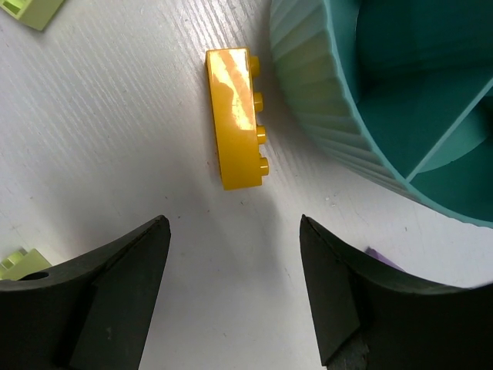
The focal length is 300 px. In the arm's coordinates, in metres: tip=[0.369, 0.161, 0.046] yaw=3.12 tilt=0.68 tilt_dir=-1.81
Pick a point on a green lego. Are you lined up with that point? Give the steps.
Green lego: at (35, 13)
Going straight down, the gripper lands at: (227, 205)
Gap right in the picture ≈ -0.085 m
Gap up in the picture ≈ 0.095 m
Picture right, in the arm's axes = (cos(yaw), sin(yaw)) = (cos(3.12), sin(3.12)) = (-1.000, 0.022)
Picture up, in the arm's axes = (-sin(yaw), cos(yaw)) = (-0.022, -1.000)
Move = gap right × picture right + gap up × picture up = -0.085 × (-1.000, 0.022) + 0.095 × (-0.022, -1.000) = (0.083, -0.097) m
Target = tip + move = (0.369, 0.161) + (0.083, -0.097) = (0.452, 0.064) m
Length of the move = √(0.083² + (-0.097)²) = 0.128 m
Lined up (within 0.02 m)? 0.128 ≥ 0.02, so no
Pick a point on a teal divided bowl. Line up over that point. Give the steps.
Teal divided bowl: at (386, 80)
Going straight down, the gripper lands at: (227, 205)
Gap right in the picture ≈ 0.067 m
Gap up in the picture ≈ 0.067 m
Picture right, in the arm's axes = (cos(yaw), sin(yaw)) = (cos(3.12), sin(3.12)) = (-1.000, 0.022)
Picture up, in the arm's axes = (-sin(yaw), cos(yaw)) = (-0.022, -1.000)
Move = gap right × picture right + gap up × picture up = 0.067 × (-1.000, 0.022) + 0.067 × (-0.022, -1.000) = (-0.068, -0.066) m
Target = tip + move = (0.369, 0.161) + (-0.068, -0.066) = (0.301, 0.095) m
Length of the move = √((-0.068)² + (-0.066)²) = 0.095 m
Lined up already (within 0.02 m)? 0.095 ≥ 0.02, so no
